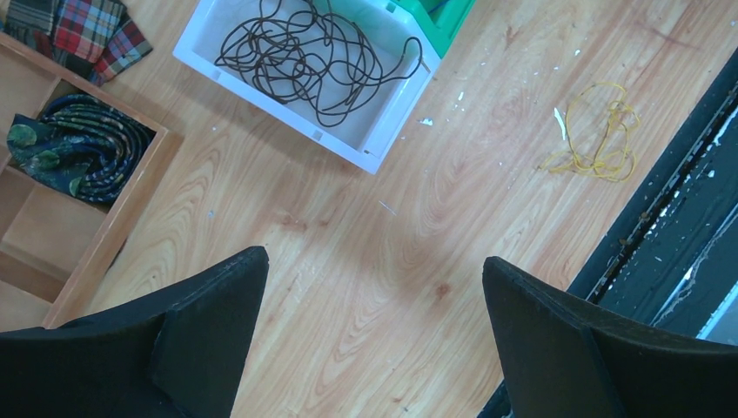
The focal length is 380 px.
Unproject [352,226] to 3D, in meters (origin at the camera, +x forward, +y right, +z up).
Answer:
(0.382, -0.023, -0.014)

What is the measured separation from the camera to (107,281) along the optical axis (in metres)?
0.373

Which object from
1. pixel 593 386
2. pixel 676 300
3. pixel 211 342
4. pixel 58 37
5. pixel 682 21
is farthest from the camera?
pixel 676 300

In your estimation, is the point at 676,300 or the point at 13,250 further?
the point at 676,300

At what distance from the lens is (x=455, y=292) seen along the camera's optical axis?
1.299ft

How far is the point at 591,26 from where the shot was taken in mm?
371

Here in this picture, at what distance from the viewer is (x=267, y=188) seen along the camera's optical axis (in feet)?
1.222

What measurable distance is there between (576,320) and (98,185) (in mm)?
353

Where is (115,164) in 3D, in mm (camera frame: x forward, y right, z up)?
(298, -209, 39)

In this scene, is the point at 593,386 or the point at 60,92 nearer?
the point at 593,386

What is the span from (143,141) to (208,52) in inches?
3.90

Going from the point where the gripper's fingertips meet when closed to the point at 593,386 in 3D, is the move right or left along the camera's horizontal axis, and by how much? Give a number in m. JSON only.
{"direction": "right", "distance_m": 0.043}

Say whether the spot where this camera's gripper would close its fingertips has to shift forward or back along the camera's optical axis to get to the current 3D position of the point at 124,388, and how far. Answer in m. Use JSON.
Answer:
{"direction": "back", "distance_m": 0.083}

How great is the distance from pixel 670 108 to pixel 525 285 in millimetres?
403

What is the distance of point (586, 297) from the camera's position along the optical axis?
411 millimetres

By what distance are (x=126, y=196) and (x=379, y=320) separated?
26.1cm

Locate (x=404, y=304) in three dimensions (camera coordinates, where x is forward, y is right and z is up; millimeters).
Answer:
(394, 30, -96)

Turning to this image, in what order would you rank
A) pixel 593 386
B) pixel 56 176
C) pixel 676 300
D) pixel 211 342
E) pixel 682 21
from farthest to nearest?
pixel 676 300 → pixel 682 21 → pixel 56 176 → pixel 211 342 → pixel 593 386

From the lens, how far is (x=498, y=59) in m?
0.370

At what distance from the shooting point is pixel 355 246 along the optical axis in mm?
384

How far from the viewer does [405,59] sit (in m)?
0.323

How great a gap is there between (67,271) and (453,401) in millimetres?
410

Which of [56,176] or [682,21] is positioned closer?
[56,176]

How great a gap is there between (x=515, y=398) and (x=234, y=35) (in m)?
0.319

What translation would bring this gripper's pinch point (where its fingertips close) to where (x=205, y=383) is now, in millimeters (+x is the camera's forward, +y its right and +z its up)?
(-51, -44, -27)

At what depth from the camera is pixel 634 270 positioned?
405mm

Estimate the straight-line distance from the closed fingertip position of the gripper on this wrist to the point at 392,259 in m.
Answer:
0.241
